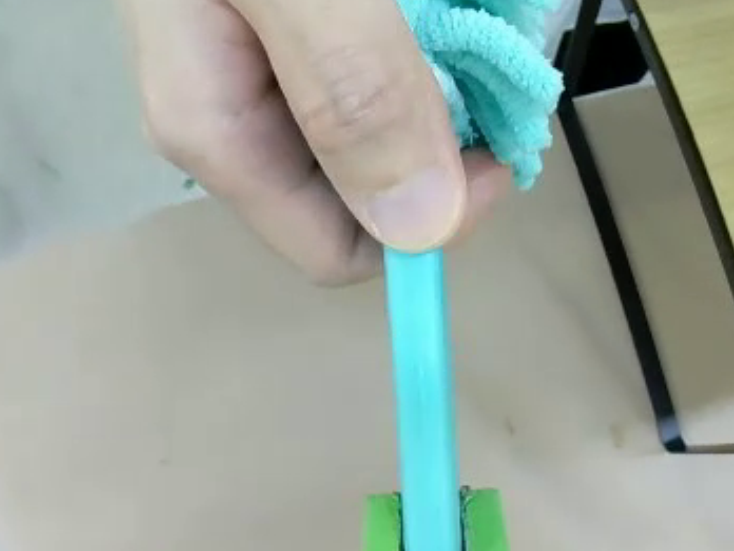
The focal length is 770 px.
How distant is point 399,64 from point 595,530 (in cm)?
33.5

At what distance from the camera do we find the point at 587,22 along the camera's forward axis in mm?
341

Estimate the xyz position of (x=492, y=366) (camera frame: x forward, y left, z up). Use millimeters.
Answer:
(402, -67, -48)

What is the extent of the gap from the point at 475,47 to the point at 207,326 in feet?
1.078

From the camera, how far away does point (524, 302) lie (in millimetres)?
407

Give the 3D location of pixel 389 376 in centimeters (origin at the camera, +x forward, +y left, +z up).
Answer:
(40.7, -1.2, -5.4)

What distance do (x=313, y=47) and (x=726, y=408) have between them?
35.7 cm

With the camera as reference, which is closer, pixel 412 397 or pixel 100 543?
pixel 412 397

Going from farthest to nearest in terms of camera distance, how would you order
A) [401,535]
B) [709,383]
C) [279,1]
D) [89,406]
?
[89,406] > [709,383] > [401,535] > [279,1]

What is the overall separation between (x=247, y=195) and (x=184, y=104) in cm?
2.0

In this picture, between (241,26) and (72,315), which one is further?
(72,315)

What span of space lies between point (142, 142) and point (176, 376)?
1.133m

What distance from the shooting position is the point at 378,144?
0.110 m

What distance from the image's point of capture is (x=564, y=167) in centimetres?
42.2

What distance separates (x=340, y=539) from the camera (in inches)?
15.39

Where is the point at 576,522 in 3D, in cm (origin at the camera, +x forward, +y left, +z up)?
(37.8, -11.0, -12.9)

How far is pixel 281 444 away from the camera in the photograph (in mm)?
406

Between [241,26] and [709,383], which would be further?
[709,383]

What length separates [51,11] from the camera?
1.570 metres

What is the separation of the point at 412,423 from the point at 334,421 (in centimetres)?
28.9

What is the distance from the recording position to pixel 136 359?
1.400 feet

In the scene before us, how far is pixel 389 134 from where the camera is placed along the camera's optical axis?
0.357ft

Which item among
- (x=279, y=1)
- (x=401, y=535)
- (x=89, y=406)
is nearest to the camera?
(x=279, y=1)
